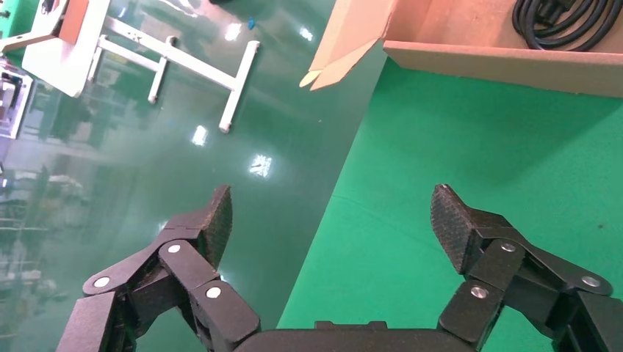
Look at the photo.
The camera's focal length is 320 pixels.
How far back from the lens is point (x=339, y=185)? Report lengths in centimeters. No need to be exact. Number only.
36
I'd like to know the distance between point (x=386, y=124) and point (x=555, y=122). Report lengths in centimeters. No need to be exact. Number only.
14
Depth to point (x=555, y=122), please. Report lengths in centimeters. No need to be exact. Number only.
24
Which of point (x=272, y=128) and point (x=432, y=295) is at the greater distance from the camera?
point (x=272, y=128)
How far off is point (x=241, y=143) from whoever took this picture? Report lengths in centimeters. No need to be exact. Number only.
141
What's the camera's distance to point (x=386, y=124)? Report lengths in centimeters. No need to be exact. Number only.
33
